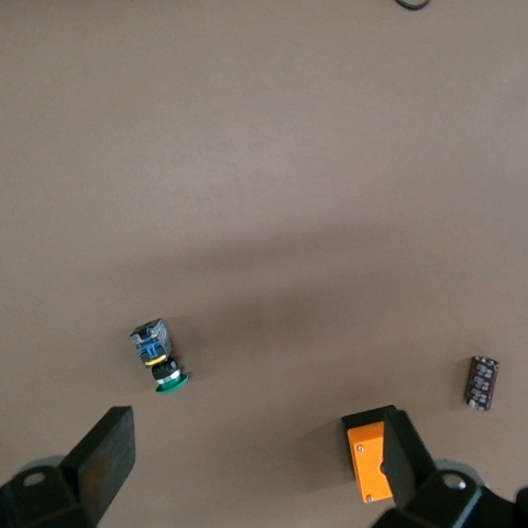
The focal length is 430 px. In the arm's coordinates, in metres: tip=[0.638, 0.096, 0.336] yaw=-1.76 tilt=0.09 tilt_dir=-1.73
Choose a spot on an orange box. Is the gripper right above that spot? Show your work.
Orange box: pixel (372, 455)
Going straight down, the gripper lands at: (251, 284)
Offset right in the picture ≈ 0.131 m
Offset up in the picture ≈ -0.195 m
Picture right, in the arm's axes = (cos(yaw), sin(yaw)) = (cos(-1.76), sin(-1.76)) = (-0.188, -0.982)
Picture up, in the arm's axes = (-sin(yaw), cos(yaw)) = (0.982, -0.188)
Move = offset right × picture right + offset up × picture up = 0.131 × (-0.188, -0.982) + (-0.195) × (0.982, -0.188) = (-0.216, -0.092) m
Goal = tip + move = (0.638, 0.096) + (-0.216, -0.092) = (0.422, 0.004) m
Distance to move = √((-0.216)² + (-0.092)²) = 0.235 m
Lined up (within 0.02 m)? 0.235 ≥ 0.02, so no
